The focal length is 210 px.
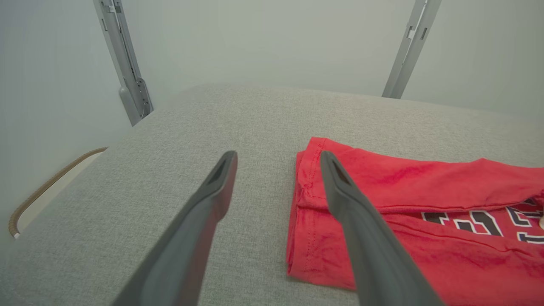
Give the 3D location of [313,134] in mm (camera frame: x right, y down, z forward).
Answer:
(65, -18, 317)

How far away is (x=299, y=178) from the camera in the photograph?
21.0 centimetres

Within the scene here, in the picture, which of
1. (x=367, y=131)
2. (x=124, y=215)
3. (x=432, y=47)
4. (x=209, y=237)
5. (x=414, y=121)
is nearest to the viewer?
(x=209, y=237)

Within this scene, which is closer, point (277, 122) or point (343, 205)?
point (343, 205)

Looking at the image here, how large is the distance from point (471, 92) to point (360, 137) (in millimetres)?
740

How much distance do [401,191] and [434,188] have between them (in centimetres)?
3.7

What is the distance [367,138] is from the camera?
315 millimetres

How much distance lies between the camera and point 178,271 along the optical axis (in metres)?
0.055

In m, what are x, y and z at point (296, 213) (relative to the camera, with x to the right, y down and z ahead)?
(0.023, 0.062, 0.192)

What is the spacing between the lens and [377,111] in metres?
0.397

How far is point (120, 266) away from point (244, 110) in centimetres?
27.8

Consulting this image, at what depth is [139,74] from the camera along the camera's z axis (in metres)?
0.828

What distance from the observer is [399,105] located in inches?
17.22

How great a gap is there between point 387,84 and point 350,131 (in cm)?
55.7

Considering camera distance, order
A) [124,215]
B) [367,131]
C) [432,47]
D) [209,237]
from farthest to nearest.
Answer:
1. [432,47]
2. [367,131]
3. [124,215]
4. [209,237]

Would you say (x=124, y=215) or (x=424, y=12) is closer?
(x=124, y=215)

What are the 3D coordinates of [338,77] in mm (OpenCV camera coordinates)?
(242, -254, 753)

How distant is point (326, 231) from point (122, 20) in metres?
0.928

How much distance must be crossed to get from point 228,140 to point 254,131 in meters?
0.044

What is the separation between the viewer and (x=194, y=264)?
6.2cm

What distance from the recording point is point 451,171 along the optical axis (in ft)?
0.762

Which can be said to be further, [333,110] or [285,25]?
[285,25]

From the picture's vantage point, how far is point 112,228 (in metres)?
0.197
